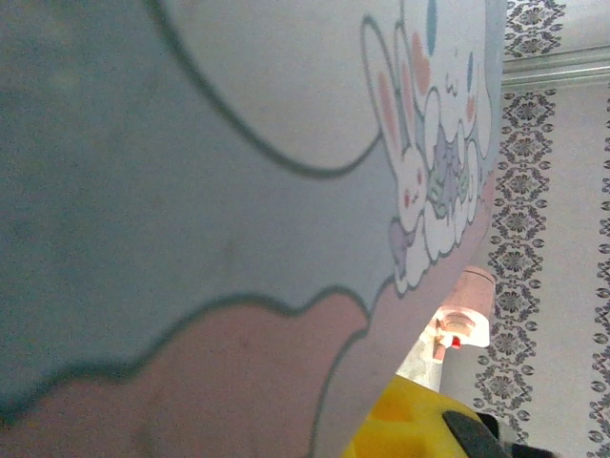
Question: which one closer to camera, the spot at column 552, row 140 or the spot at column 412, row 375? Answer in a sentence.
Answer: That's the spot at column 412, row 375.

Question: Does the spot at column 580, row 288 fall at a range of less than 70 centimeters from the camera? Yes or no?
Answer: Yes.

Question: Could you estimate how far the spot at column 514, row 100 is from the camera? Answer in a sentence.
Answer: It's 60.4 centimeters away.

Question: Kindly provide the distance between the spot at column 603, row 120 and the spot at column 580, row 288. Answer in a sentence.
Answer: The distance is about 24.6 centimeters.

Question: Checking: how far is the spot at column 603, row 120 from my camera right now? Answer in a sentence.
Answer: The spot at column 603, row 120 sits about 53.4 centimeters away.

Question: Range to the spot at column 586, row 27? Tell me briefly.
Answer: About 50.3 centimeters.

